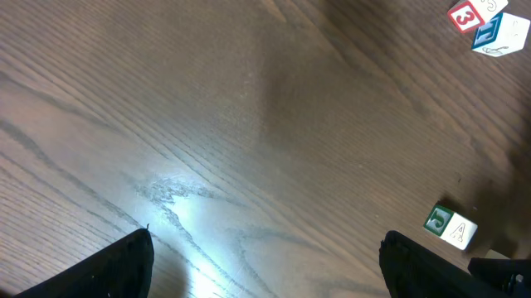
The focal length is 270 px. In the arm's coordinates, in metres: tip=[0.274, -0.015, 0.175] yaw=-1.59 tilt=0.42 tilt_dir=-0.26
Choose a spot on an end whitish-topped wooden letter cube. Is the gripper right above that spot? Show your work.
End whitish-topped wooden letter cube: pixel (473, 12)
Going straight down, the gripper lands at: (247, 172)
Offset right in the picture ~ 0.217 m
Offset up in the picture ~ 0.161 m
Picture right, in the arm's axes = (cos(yaw), sin(yaw)) = (cos(-1.59), sin(-1.59)) = (-0.019, -1.000)
Picture up, in the arm's axes = (-sin(yaw), cos(yaw)) = (1.000, -0.019)
Move = offset right * picture right + offset up * picture up = 0.217 * (-0.019, -1.000) + 0.161 * (1.000, -0.019) = (0.157, -0.220) m
Target = tip + move = (0.274, -0.015) + (0.157, -0.220) = (0.431, -0.235) m
Length of the move = sqrt(0.157**2 + (-0.220)**2) = 0.270 m
Lined up (within 0.02 m)? 0.270 >= 0.02, so no
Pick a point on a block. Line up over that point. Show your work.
Block: pixel (452, 228)
Going straight down, the gripper lands at: (247, 172)
Offset right in the picture ~ 0.205 m
Offset up in the picture ~ -0.052 m
Picture right, in the arm's axes = (cos(yaw), sin(yaw)) = (cos(-1.59), sin(-1.59)) = (-0.019, -1.000)
Picture up, in the arm's axes = (-sin(yaw), cos(yaw)) = (1.000, -0.019)
Move = offset right * picture right + offset up * picture up = 0.205 * (-0.019, -1.000) + (-0.052) * (1.000, -0.019) = (-0.056, -0.204) m
Target = tip + move = (0.274, -0.015) + (-0.056, -0.204) = (0.218, -0.219) m
Length of the move = sqrt((-0.056)**2 + (-0.204)**2) = 0.212 m
Lined up already (within 0.02 m)? 0.212 >= 0.02, so no
